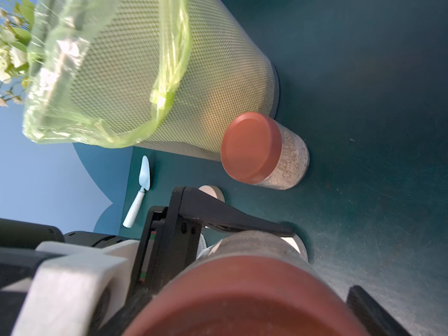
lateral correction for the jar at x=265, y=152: right
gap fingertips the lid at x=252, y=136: 7.4 inches
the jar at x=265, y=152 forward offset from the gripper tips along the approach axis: 6.5 inches
